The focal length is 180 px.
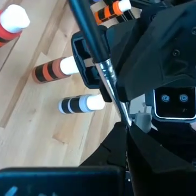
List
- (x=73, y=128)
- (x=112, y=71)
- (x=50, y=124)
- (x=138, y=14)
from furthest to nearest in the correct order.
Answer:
(x=138, y=14), (x=73, y=128), (x=50, y=124), (x=112, y=71)

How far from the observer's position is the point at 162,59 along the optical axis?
0.356 ft

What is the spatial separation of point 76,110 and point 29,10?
0.205 metres

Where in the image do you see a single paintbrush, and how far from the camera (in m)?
[96, 49], 0.080 m

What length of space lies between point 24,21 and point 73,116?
0.731 feet

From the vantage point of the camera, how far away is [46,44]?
1.170 ft

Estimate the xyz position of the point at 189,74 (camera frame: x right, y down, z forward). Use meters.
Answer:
(0.067, -0.017, 0.124)

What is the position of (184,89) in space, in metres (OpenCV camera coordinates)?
(0.086, -0.008, 0.170)

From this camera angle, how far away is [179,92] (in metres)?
0.173

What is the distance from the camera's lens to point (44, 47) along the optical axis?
0.353 metres

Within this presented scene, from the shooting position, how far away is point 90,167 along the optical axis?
0.036 meters

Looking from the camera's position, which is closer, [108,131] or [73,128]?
[73,128]

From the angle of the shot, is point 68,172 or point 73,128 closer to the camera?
point 68,172

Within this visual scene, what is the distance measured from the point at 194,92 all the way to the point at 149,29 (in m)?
0.092

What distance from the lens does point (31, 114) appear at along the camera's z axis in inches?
12.54

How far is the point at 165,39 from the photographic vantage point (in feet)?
0.348

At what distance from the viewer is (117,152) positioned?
0.224ft

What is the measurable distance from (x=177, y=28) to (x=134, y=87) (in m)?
0.053
